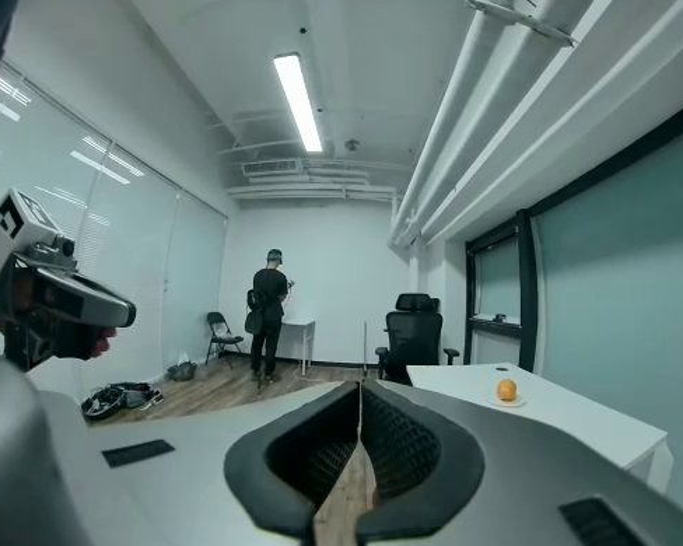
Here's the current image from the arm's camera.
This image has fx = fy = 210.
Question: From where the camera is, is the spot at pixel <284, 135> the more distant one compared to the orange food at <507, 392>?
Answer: yes

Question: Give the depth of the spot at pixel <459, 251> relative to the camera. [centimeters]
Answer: Relative to the camera, the spot at pixel <459, 251> sits at a depth of 216.2cm.

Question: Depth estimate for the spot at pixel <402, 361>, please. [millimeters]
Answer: The spot at pixel <402, 361> appears at a camera distance of 1764mm.

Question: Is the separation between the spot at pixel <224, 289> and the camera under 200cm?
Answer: no

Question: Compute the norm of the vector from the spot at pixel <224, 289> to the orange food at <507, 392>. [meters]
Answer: The orange food at <507, 392> lies at a distance from the spot at pixel <224, 289> of about 3.842m.

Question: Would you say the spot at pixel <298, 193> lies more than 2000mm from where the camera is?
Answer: yes

